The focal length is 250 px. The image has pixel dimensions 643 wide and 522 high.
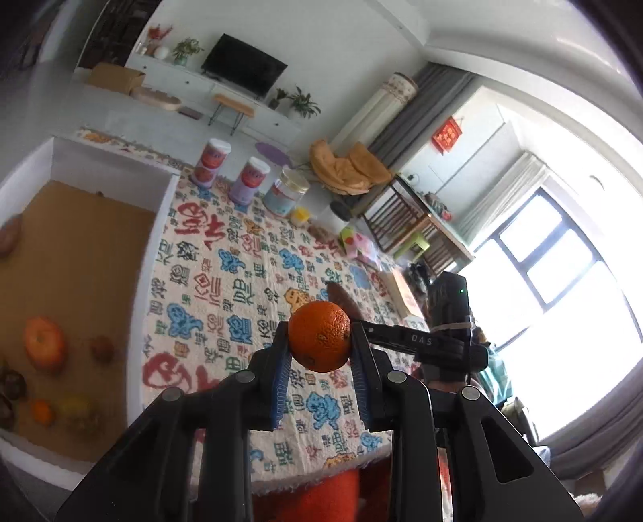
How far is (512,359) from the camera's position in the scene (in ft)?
7.379

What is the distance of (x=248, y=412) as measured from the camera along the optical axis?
67 mm

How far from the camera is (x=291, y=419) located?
330 mm

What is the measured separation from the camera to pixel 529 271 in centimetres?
243.2

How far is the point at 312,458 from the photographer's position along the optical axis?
0.299 metres

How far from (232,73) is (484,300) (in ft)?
13.761

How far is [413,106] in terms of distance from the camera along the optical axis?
2.360 m

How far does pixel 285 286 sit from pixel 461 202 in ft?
11.467

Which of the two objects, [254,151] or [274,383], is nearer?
[274,383]

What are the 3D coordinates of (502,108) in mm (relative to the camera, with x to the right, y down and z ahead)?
(2277, -1957, 1958)

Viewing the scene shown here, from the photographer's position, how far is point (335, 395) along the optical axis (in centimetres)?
41.5

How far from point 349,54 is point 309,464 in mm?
3340

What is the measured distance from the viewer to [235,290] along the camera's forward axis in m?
0.436

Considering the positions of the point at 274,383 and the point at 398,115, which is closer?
the point at 274,383

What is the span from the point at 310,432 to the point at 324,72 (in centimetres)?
315.2

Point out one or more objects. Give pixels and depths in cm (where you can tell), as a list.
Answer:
- clear jar (286, 192)
- small yellow cup (300, 217): 71.5 cm
- brown floor (76, 257)
- patterned tablecloth (240, 257): 50.2 cm
- sweet potato (8, 237)
- large orange fruit (44, 341)

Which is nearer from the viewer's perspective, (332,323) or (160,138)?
(332,323)

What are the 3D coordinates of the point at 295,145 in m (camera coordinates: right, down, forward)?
(-0.289, -1.496, 2.821)
